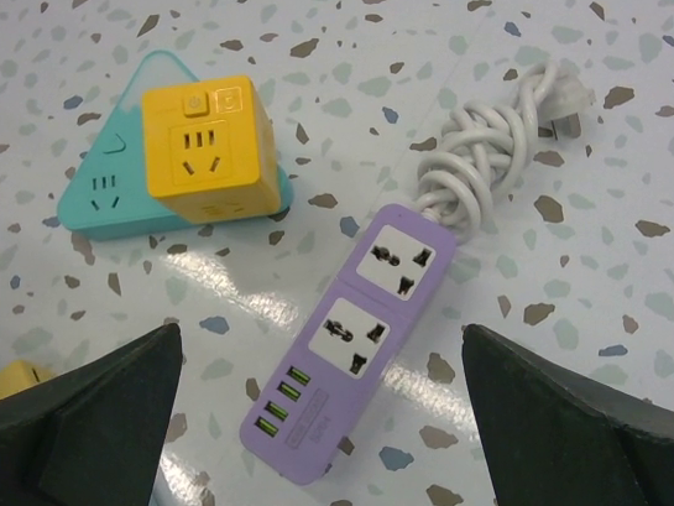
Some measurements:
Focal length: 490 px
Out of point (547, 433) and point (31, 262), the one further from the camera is point (31, 262).
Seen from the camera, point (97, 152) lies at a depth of 31.4 centimetres.
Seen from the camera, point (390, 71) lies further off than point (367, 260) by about 9.5 centimetres.
